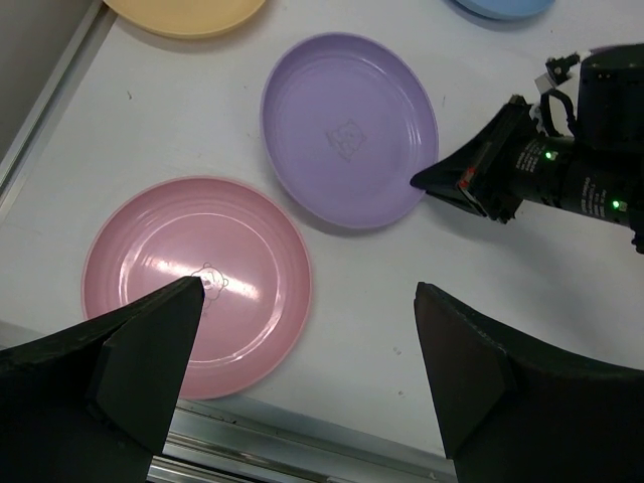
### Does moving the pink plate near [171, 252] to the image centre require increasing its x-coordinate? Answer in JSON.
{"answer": "yes"}

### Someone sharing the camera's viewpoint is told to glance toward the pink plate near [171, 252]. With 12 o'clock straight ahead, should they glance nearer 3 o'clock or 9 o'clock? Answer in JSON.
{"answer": "9 o'clock"}

